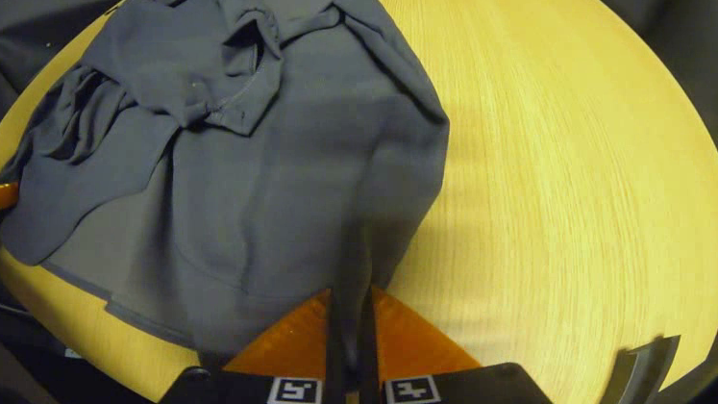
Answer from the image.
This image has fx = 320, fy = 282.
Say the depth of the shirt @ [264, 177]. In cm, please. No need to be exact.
about 18 centimetres
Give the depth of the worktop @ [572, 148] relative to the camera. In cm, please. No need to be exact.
about 18 centimetres
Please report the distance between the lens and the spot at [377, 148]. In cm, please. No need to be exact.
about 19 centimetres
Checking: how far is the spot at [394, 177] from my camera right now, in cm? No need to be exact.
about 18 centimetres
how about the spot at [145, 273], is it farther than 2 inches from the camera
yes
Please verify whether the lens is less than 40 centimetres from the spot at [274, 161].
yes
